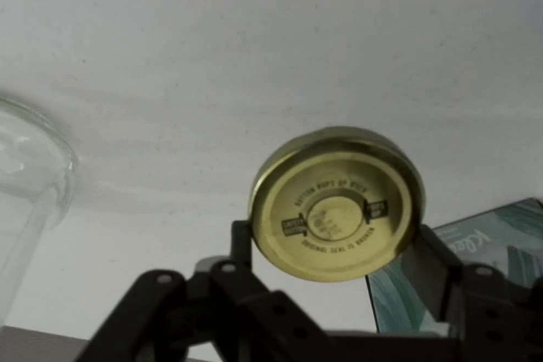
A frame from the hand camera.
How wide is the lid, so I know how far to open the claw? Round it.
7 cm
Say the depth of the lid. Round it.
16 cm
